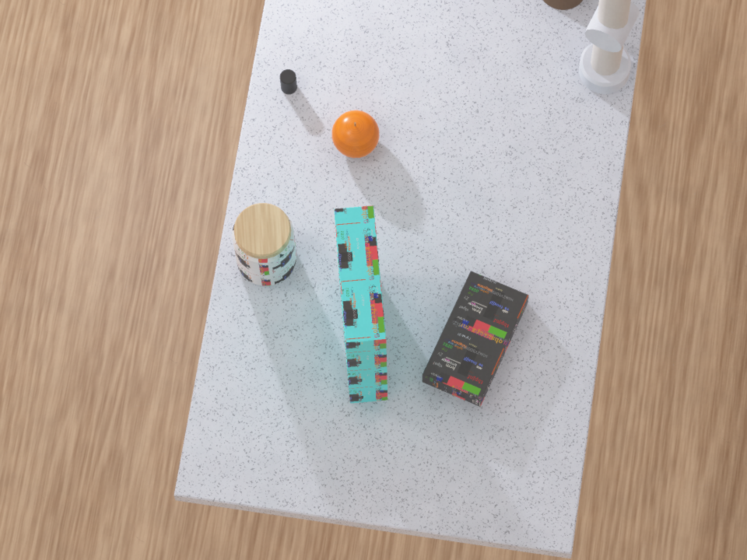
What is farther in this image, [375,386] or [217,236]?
[217,236]

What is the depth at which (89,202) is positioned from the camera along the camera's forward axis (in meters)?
4.966

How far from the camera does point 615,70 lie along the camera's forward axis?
3.995 metres

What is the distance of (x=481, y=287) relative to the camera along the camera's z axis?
3.895 meters

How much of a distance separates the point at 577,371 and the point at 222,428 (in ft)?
1.666

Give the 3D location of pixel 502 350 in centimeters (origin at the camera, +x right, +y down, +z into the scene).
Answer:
(18.1, 9.9, 386.4)

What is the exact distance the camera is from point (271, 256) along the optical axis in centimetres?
383.1

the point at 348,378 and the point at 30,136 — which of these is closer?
the point at 348,378

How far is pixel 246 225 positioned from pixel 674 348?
1260mm

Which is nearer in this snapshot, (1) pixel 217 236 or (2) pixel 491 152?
(2) pixel 491 152

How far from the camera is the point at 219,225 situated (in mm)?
4948

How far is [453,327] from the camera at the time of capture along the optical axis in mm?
3876

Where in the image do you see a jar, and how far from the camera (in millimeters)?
(264,244), 3827 millimeters

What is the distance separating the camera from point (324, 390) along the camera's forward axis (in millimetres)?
3885

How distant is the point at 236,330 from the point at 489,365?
36.4 centimetres

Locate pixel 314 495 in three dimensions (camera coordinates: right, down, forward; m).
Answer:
(-0.082, 0.301, 3.834)

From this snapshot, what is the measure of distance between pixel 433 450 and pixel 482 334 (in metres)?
0.177

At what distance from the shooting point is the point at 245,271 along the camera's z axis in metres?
3.901
